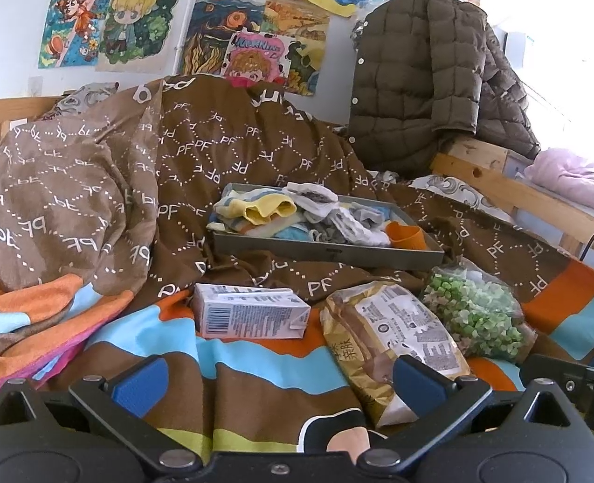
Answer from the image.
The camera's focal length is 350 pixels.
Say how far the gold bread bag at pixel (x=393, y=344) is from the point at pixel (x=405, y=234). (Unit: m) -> 0.29 m.
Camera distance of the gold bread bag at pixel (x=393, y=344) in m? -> 0.30 m.
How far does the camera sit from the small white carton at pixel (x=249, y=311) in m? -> 0.33 m.
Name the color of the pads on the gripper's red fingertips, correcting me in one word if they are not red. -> Blue
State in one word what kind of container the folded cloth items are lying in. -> Tray
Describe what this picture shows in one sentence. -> A robot gripper faces a bed with a brown patterned cover, on which sit a tray of folded cloth items, a white box, a gold bag and a clear bag of green pieces, with a puffy jacket and colorful posters behind.
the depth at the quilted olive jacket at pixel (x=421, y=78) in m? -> 0.92 m.
